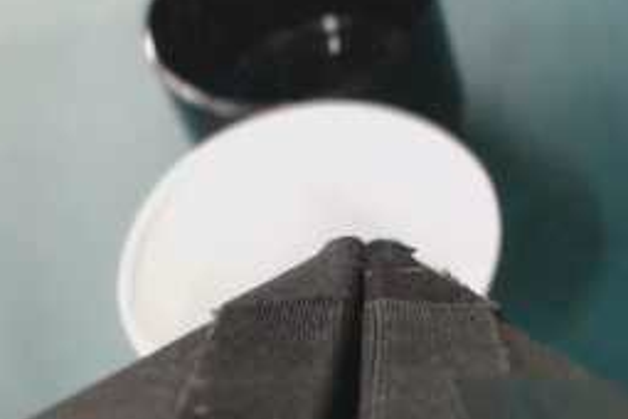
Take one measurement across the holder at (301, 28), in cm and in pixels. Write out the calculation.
Physical size ≈ 7.3 cm
Opposite edges: (152, 0), (440, 15)
Size in pixels = √((440 - 152)² + (15 - 0)²) = 288 px
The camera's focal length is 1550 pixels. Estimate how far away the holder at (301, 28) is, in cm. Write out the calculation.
Depth = focal length × physical size / size in pixels = 1550 × 7.3 / 288 = 39.3 cm
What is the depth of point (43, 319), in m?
0.408
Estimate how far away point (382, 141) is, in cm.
34.1
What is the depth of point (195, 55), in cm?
40.1
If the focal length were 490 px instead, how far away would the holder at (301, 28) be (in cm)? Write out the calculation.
Depth = focal length × physical size / size in pixels = 490 × 7.3 / 288 = 12.4 cm
